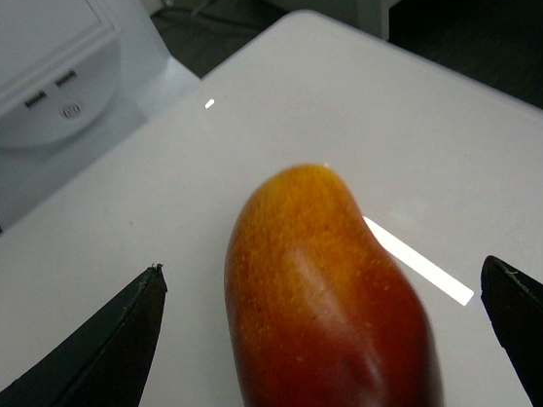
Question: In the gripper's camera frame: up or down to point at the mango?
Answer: Down

